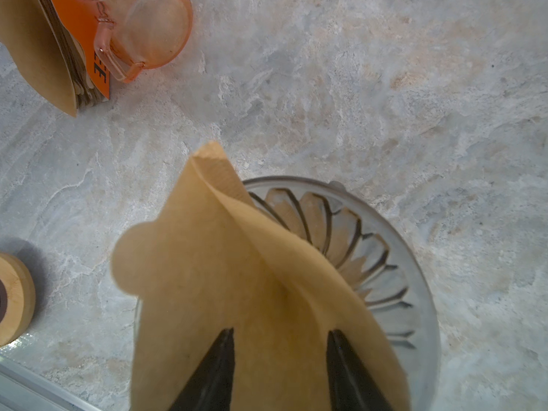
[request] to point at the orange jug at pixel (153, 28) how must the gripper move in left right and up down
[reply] 14.7 centimeters to the left, 12.5 centimeters up
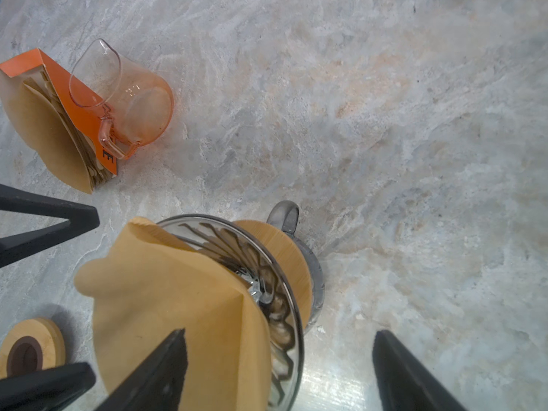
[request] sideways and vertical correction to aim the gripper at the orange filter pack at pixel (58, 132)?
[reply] 27.2 centimeters to the left, 1.9 centimeters up
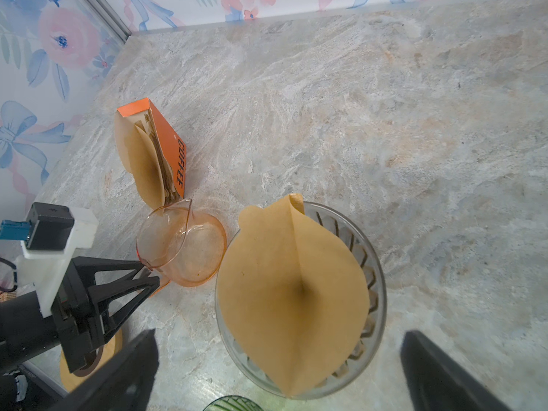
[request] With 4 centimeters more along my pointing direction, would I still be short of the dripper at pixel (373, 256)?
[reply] yep
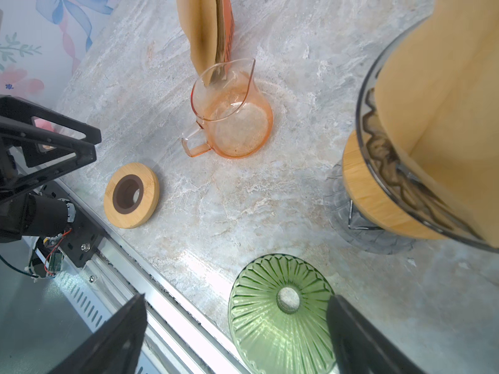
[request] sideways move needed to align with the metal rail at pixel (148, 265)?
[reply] 13.3 centimeters to the left
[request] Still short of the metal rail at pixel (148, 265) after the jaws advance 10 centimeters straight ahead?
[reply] yep
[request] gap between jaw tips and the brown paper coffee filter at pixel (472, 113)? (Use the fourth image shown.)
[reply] 16.1 centimeters
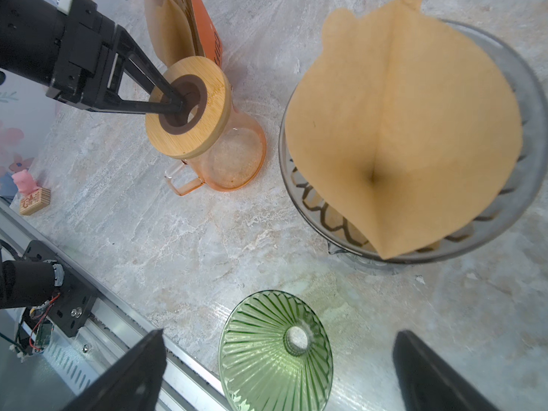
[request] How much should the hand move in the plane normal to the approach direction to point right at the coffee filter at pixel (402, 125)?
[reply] 7.1 centimeters to the right, 5.9 centimeters up
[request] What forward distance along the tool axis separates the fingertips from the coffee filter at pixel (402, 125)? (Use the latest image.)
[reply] 8.3 centimeters
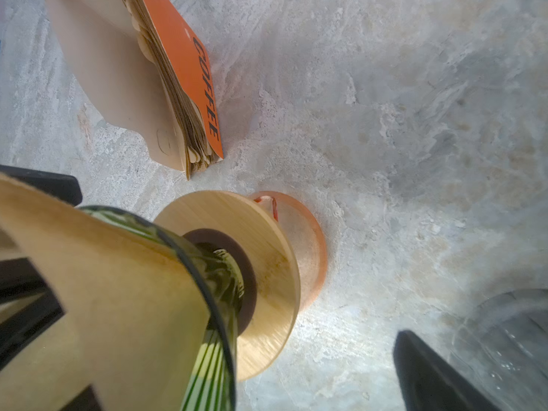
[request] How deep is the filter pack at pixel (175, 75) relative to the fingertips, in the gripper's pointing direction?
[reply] 13.2 centimeters
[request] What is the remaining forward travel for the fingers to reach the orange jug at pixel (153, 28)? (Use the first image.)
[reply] 29.2 centimeters
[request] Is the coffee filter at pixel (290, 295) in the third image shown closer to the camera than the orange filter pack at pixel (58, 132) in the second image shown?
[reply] yep
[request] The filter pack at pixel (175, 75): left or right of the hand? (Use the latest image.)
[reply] left
